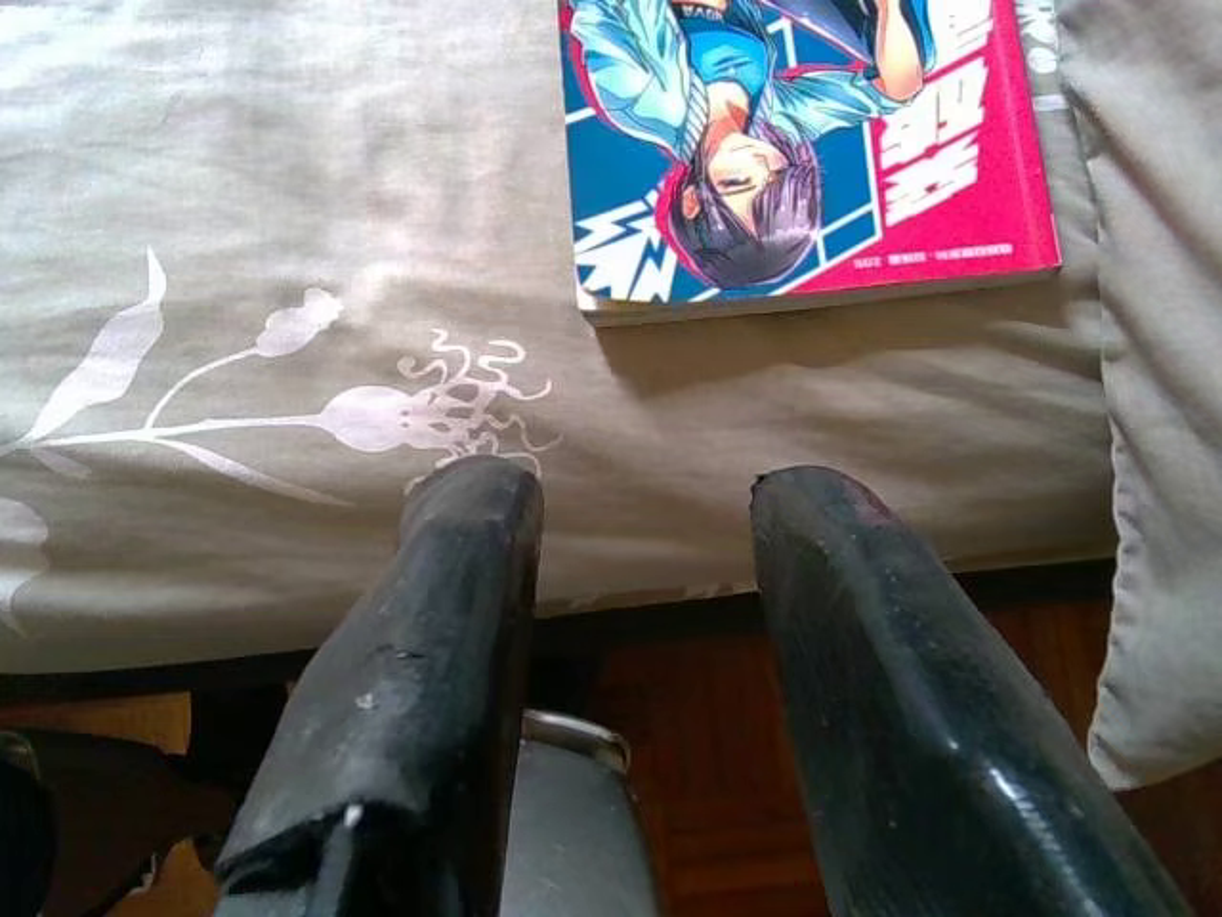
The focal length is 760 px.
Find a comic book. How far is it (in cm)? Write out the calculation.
Position in the image: (802, 136)
Edges: (567, 162), (1032, 131)
Apparent size = √((1032 - 567)² + (162 - 131)²) = 466 px
Actual size ≈ 14.5 cm
Distance from the camera = focal length · actual size / apparent size = 760 · 14.5 / 466 = 23.6 cm
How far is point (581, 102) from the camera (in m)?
0.247
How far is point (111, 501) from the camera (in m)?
0.259
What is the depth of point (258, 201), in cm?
25.8
